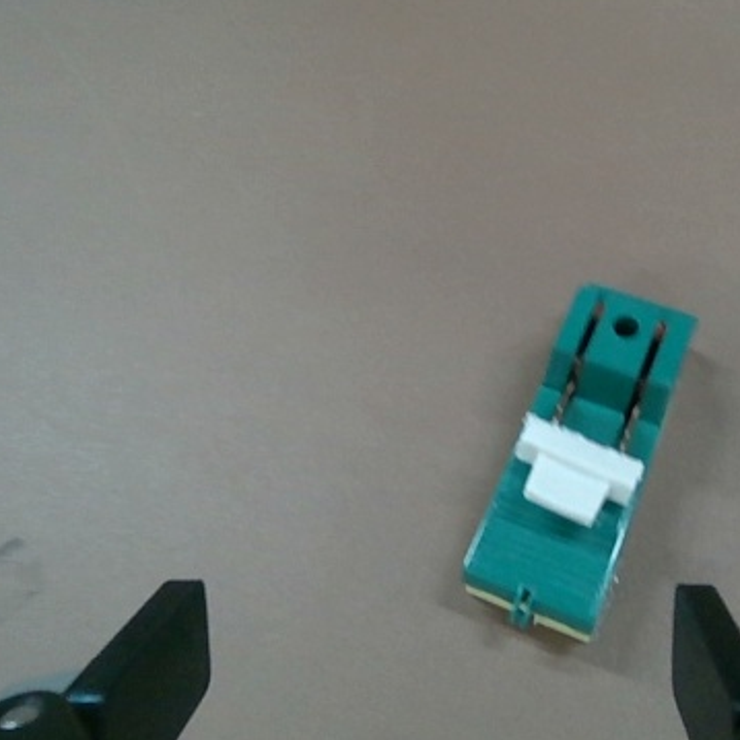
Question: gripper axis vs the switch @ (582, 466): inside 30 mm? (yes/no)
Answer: No

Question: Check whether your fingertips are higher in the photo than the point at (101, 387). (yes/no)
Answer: No

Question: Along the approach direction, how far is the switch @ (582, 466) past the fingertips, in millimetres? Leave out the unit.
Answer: 78

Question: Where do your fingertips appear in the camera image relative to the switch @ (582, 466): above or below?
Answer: Below

